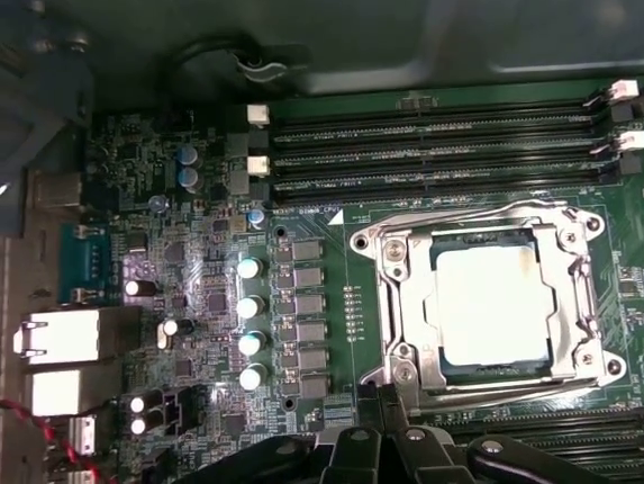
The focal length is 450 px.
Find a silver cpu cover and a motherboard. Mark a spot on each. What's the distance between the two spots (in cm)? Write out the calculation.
Silver cpu cover: at (500, 304), depth: about 16.8 cm
Motherboard: at (498, 252), depth: about 17.1 cm
Gap across the image: about 1.9 cm
Depth gap = 17.1 - 16.8 = 0.3 cm
Distance = sqrt(gap across the image^2 + depth gap^2) = sqrt(1.9^2 + 0.3^2) = 1.9 cm
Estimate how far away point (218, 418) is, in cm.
17.0
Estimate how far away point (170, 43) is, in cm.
14.8
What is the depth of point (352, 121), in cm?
18.6
